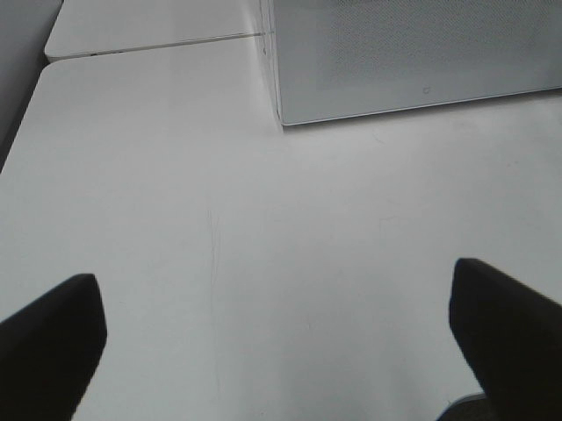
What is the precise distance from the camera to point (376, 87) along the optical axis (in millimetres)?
507

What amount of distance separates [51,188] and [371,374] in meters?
0.411

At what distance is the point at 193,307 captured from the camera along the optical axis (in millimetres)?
401

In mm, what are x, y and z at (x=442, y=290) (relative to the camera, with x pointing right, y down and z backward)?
(147, 90, -394)

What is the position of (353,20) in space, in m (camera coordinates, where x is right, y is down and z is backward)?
(0.074, -0.171, -0.437)

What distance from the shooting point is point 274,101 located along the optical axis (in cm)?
55.2

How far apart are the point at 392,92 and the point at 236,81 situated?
9.11 inches

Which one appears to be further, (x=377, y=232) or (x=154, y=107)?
(x=154, y=107)

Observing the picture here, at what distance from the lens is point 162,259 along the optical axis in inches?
17.30

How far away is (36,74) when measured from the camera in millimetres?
722

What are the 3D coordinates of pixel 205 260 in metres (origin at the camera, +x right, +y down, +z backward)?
(-0.074, 0.069, -0.435)

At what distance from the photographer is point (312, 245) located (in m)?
0.436

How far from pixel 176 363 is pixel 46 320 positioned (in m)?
0.302

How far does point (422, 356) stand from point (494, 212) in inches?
6.94

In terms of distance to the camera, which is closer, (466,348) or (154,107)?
(466,348)

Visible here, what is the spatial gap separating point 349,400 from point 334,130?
317 millimetres

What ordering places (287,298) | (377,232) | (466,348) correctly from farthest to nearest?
(377,232) → (287,298) → (466,348)

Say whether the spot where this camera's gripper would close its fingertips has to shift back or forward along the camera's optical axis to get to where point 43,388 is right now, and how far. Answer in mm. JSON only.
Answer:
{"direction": "back", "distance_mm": 28}

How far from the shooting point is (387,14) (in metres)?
0.438

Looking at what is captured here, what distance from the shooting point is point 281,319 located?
1.269 feet

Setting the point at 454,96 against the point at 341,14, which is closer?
the point at 341,14

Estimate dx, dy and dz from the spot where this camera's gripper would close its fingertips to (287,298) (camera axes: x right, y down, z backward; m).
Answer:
(0.008, 0.067, -0.279)

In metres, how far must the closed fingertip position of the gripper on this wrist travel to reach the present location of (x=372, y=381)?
0.267

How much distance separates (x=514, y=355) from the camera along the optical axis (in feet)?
0.309

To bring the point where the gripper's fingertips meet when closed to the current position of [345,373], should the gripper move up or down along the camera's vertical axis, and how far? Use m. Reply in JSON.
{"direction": "down", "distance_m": 0.115}

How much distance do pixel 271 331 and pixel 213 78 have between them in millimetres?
400

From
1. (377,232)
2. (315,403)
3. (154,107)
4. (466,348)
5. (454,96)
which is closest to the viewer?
(466,348)
